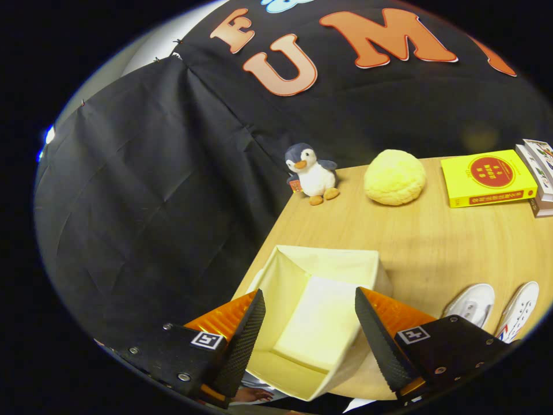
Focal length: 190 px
Is the spot at (366, 186) at less than 33 cm from the camera? No.
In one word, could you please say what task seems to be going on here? Tidying
Which one is closer up, the open cream fabric storage box at pixel (311, 277) or the wooden table at pixel (438, 242)? The wooden table.
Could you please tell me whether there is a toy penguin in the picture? Yes, there is a toy penguin.
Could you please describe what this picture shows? A gripper with two dark and orange jaws is above an open cream box on a wooden table, with various items around it and a black cloth backdrop behind.
